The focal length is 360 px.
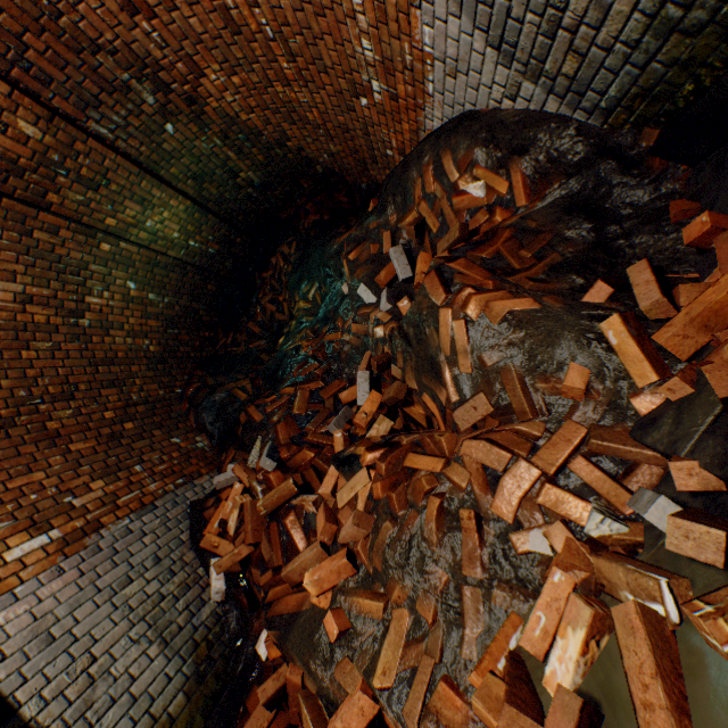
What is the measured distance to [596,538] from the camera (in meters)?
1.40

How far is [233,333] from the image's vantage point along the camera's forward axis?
6.61m

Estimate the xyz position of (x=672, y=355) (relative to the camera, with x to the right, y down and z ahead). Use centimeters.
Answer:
(126, -3, 148)

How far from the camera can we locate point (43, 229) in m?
3.64

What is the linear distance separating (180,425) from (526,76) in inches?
204

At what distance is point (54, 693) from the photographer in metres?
2.16

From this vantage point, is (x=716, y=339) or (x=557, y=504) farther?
(x=557, y=504)

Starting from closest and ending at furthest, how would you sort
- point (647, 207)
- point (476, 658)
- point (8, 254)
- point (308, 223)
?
point (476, 658) < point (647, 207) < point (8, 254) < point (308, 223)

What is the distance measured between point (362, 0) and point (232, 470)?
3.63 meters

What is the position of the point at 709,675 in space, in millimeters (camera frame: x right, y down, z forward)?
(828, 747, 874)

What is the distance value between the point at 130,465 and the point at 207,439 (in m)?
1.32

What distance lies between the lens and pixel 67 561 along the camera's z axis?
2.79 metres

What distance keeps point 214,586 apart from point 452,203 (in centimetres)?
349

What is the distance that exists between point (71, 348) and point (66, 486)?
158 centimetres

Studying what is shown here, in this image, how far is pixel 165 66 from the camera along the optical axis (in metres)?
3.31

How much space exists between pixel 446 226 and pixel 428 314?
121 cm

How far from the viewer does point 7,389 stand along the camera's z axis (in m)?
3.32

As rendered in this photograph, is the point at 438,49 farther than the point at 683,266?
Yes

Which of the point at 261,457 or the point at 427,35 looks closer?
the point at 427,35

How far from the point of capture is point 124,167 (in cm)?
385

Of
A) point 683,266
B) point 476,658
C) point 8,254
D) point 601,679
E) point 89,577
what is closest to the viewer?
point 601,679

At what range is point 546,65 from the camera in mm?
2029

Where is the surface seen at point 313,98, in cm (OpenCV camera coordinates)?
(-53, -277, 380)
